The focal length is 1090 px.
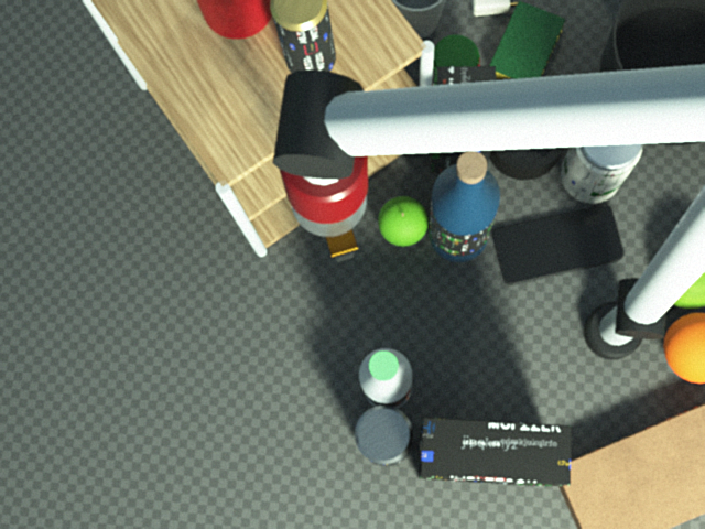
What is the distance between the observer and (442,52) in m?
1.335

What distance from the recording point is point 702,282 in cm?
129.4

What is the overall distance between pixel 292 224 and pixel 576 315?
0.379 metres

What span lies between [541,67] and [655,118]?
2.764ft

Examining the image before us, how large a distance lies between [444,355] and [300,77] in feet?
2.368

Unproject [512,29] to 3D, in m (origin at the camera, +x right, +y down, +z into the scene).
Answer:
(0.209, -0.307, 1.417)

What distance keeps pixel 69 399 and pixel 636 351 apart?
715mm

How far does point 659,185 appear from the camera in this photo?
1396mm

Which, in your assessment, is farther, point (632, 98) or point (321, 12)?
point (321, 12)

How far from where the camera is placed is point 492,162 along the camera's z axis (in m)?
1.406

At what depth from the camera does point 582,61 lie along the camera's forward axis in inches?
56.51

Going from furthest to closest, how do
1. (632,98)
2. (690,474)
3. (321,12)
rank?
(690,474), (321,12), (632,98)

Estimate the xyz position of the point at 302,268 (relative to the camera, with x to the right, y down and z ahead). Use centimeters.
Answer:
(-6.4, 0.5, 139.7)

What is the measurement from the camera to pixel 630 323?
1.158 m

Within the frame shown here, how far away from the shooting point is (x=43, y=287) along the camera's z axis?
140.9 centimetres

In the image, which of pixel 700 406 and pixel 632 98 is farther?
pixel 700 406

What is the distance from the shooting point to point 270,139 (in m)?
1.117

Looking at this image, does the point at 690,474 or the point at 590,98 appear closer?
the point at 590,98

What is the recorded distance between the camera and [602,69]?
4.624 feet

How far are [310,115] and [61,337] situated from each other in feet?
2.651

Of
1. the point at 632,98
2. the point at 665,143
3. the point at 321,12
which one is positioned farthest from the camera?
the point at 665,143

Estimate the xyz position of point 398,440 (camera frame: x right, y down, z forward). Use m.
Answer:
(0.052, 0.198, 1.226)

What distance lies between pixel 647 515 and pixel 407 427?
0.306 metres
